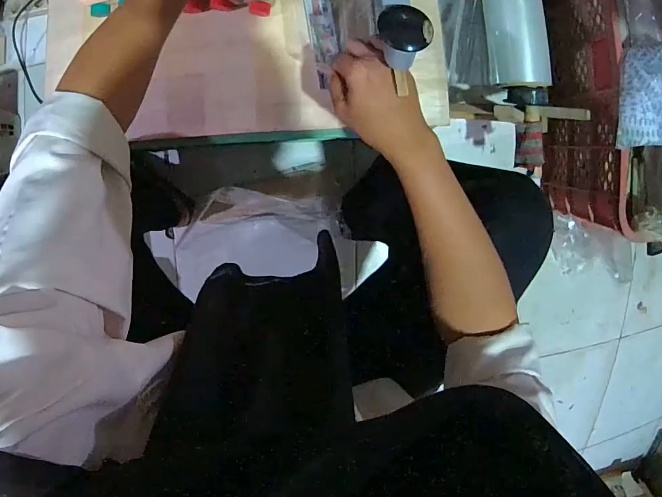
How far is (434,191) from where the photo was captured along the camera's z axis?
14.58 inches

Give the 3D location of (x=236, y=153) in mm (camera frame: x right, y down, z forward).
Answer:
(-196, -199, 851)

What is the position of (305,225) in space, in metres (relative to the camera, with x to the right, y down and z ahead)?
(-0.053, -0.049, 0.878)

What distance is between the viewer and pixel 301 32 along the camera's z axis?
1.667ft

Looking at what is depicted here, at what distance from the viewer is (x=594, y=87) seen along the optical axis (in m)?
0.647

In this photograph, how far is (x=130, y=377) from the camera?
18.7cm

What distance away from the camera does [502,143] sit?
2.830ft

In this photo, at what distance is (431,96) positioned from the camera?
0.528m

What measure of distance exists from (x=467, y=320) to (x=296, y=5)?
0.445 meters

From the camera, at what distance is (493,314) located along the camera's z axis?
37.5 cm

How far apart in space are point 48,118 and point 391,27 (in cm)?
27.8

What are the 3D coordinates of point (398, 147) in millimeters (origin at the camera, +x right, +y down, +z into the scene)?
(62, -88, 365)

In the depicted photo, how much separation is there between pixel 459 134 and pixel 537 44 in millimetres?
294

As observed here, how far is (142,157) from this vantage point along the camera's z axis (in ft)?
2.728

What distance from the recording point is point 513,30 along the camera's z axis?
0.589 m
